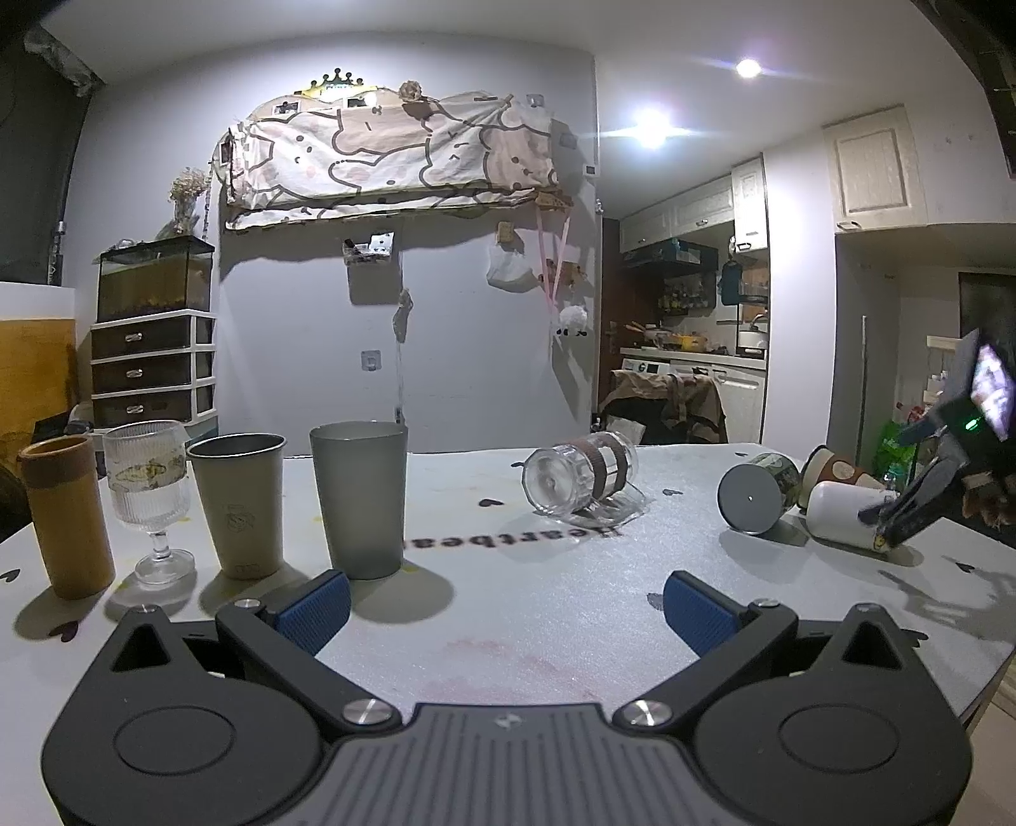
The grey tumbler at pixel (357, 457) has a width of 6.4 cm.
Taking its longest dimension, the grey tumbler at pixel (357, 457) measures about 12.4 cm.
